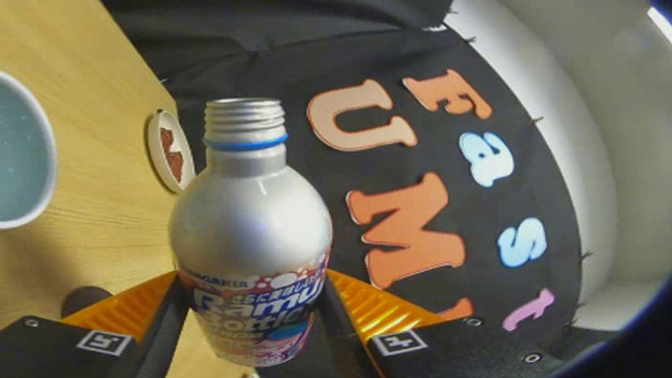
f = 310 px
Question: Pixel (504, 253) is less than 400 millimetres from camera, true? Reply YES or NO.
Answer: NO

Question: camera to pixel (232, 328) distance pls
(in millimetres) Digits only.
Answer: 118

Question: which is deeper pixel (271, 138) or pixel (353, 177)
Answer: pixel (353, 177)

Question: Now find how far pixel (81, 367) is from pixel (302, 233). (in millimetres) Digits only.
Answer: 88

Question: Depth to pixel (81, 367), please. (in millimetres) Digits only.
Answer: 48

